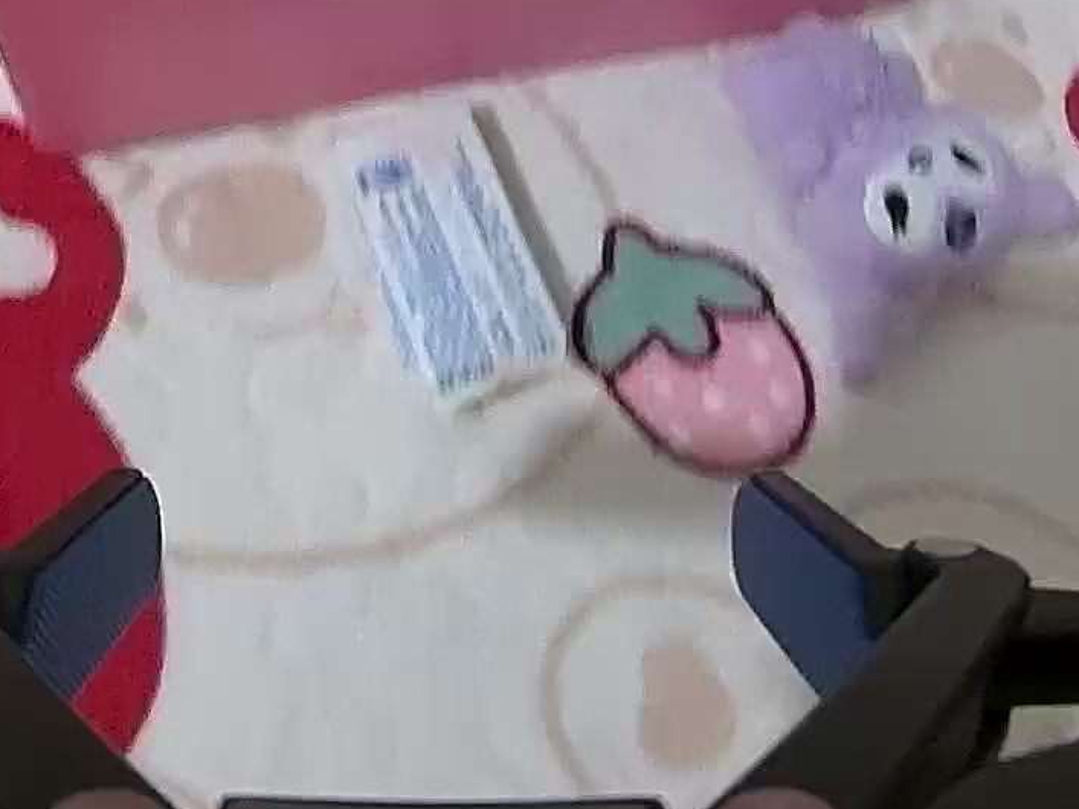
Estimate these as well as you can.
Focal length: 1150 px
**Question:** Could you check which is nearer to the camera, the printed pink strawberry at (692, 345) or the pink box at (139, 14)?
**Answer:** I'd say the pink box.

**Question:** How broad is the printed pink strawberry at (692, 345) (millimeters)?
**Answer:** 77 millimeters wide.

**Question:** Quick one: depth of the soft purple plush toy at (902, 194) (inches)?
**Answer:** Somewhere near 12.4 inches.

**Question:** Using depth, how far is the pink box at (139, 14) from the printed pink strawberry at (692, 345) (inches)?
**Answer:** Roughly 7.0 inches.

